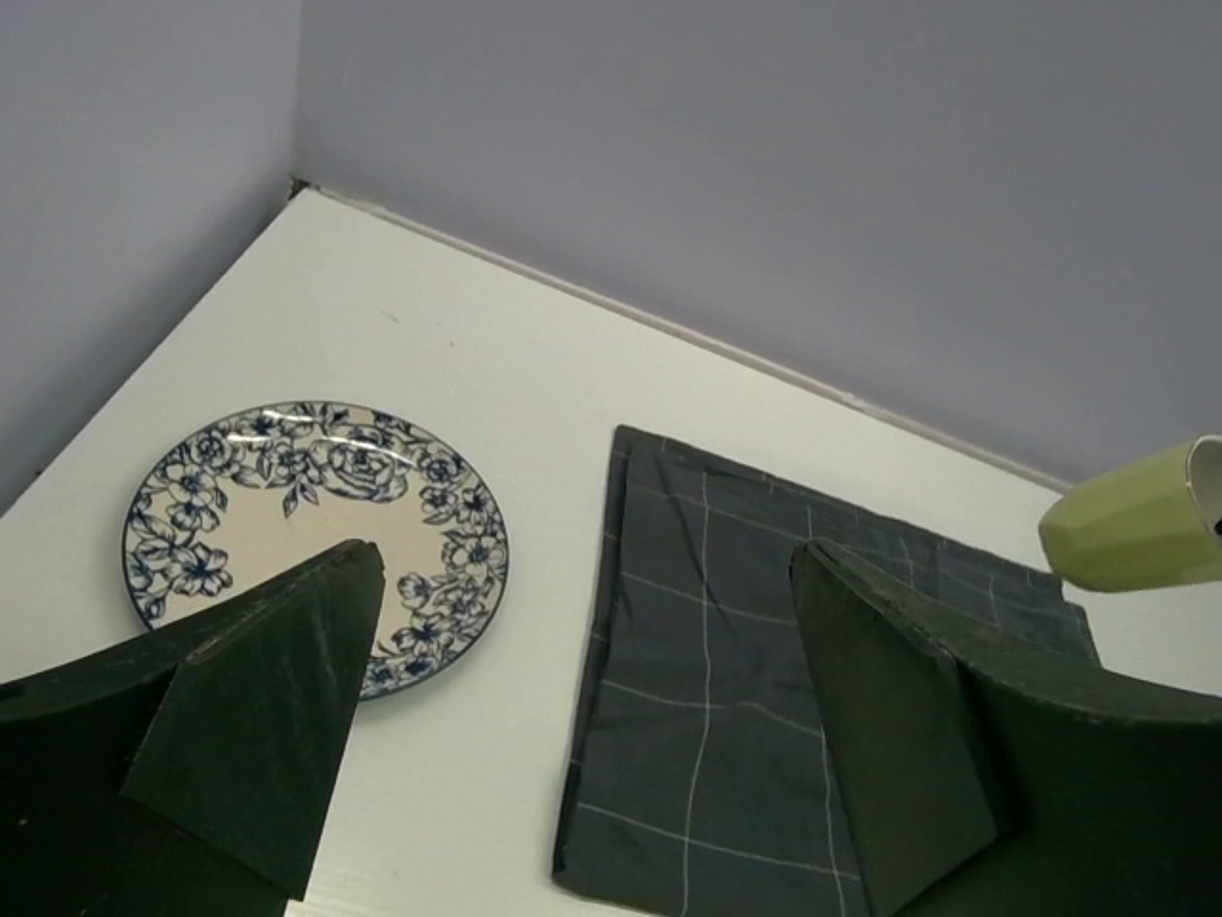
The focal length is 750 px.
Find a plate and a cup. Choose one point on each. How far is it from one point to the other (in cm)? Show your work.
Plate: pixel (277, 482), depth ≈ 47.7 cm
Cup: pixel (1138, 526), depth ≈ 43.0 cm
Gap across the image ≈ 52.2 cm
Depth gap = 47.7 - 43.0 = 4.7 cm
Straight-line distance = sqrt(gap across the image^2 + depth gap^2) = sqrt(52.2^2 + 4.7^2) = 52.4 cm
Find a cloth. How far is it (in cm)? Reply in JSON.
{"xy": [701, 810], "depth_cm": 43.6}
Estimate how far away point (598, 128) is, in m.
0.66
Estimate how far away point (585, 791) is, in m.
0.41
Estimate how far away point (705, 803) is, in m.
0.44
